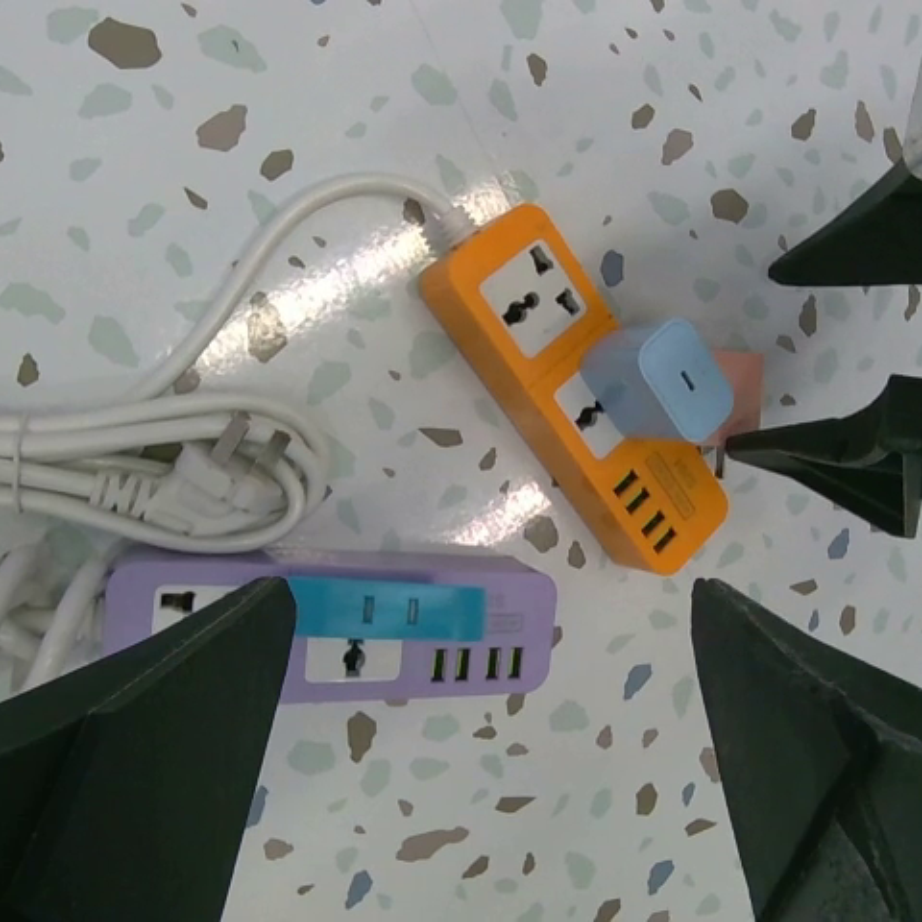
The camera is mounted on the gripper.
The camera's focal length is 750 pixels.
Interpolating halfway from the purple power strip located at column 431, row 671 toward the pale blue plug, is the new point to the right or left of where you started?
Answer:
right
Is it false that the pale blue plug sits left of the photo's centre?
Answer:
yes
